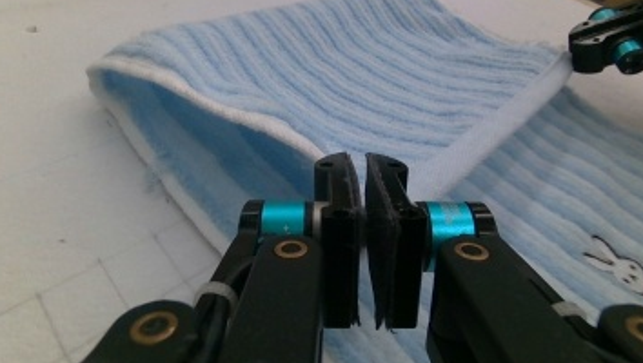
Input: Can you tell if pixel (120, 267) is more than 20 centimetres away from the camera?
Output: No
Input: Which lies at the greater depth: pixel (471, 229) or pixel (471, 175)?
Output: Pixel (471, 175)
Input: Report the depth value at pixel (229, 100). Round it. Say it as you would aloud.
Output: Eighteen centimetres
Input: What's the 3D distance pixel (471, 175) to pixel (120, 267)? Round it. Say it as you would aloud.
Output: Sixteen centimetres
Input: pixel (98, 231) or pixel (642, 262) nearer to camera
Output: Pixel (98, 231)
